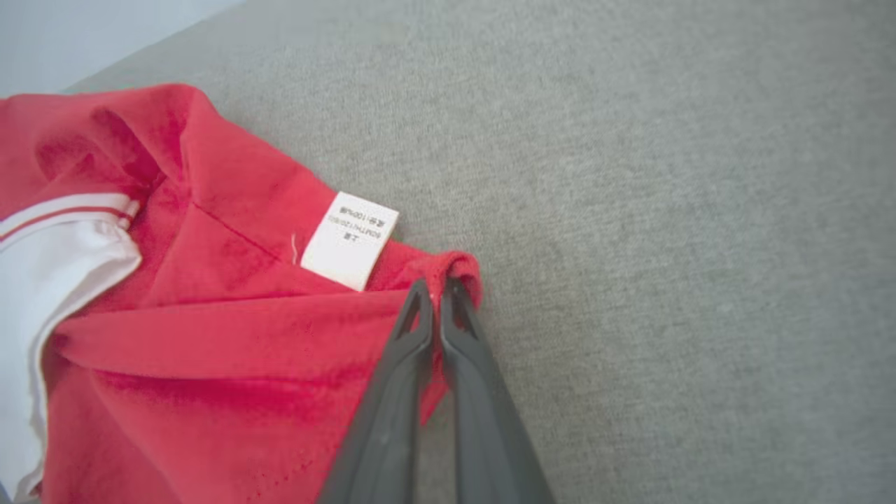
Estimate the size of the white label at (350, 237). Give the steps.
Real size: about 3.6 cm
Edge pixels: (329, 278), (369, 201)
Size in the image = sqrt((369 - 329)^2 + (278 - 201)^2) = 87 px
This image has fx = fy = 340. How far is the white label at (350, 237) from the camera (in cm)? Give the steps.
Distance = focal length * real size / size in the image = 340 * 3.6 / 87 = 14.1 cm
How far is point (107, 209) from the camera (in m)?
0.16
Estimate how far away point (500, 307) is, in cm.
12.3
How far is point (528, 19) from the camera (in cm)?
17.0
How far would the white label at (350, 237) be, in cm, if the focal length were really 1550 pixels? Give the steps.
Distance = focal length * real size / size in the image = 1550 * 3.6 / 87 = 64.1 cm
